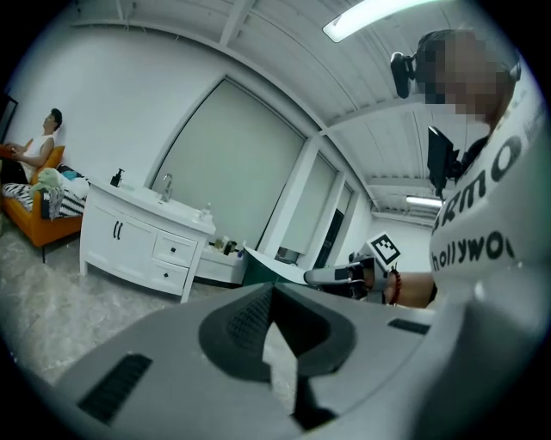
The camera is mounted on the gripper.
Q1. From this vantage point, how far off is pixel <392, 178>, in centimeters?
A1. approx. 223.7 centimeters

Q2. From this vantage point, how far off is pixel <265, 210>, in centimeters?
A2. approx. 190.0 centimeters

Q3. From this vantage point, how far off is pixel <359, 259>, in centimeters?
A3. approx. 22.1 centimeters

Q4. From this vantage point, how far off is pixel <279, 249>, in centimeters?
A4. approx. 241.2 centimeters

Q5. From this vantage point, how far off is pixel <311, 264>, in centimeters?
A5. approx. 233.9 centimeters

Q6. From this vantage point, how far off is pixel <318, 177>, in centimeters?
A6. approx. 232.7 centimeters

